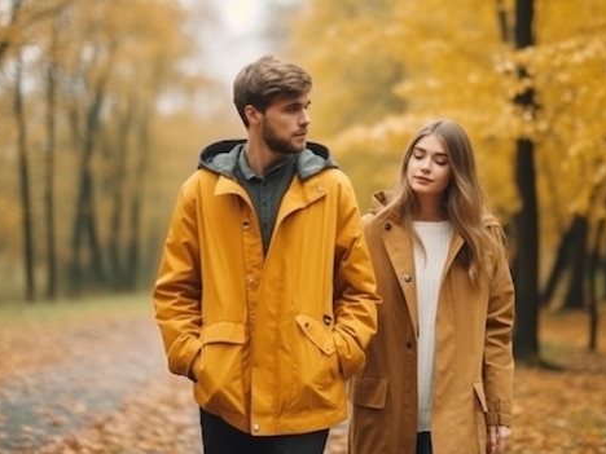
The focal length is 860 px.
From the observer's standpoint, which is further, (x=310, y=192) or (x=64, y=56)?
(x=64, y=56)

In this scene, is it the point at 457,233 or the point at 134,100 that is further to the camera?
the point at 134,100

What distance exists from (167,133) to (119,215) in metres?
4.26

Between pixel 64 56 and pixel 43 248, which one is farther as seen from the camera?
pixel 43 248

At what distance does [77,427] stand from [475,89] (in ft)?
26.4

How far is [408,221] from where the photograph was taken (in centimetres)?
370

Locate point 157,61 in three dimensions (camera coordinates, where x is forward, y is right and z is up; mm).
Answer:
(31676, -5353, 6092)

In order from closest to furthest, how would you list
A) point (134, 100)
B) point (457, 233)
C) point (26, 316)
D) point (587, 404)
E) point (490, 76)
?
point (457, 233)
point (587, 404)
point (490, 76)
point (26, 316)
point (134, 100)

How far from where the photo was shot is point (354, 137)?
13249 millimetres

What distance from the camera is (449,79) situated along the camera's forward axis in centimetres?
1359

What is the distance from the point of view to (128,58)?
2921 cm

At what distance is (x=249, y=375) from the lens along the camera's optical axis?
312 centimetres

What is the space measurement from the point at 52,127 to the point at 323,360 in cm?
2430

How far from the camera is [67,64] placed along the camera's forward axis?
24.1 m

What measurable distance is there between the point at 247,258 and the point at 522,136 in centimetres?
844

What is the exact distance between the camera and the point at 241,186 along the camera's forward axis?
317 centimetres

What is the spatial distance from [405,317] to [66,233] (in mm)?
34541

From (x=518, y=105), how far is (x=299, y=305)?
8.68m

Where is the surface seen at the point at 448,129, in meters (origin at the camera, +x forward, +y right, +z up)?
(3.67, 0.62, 0.42)

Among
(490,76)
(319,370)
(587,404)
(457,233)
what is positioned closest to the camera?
(319,370)

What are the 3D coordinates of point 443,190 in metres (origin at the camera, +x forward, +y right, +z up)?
(3.75, 0.61, 0.16)

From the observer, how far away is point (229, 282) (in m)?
3.12

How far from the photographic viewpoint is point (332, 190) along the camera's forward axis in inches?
127
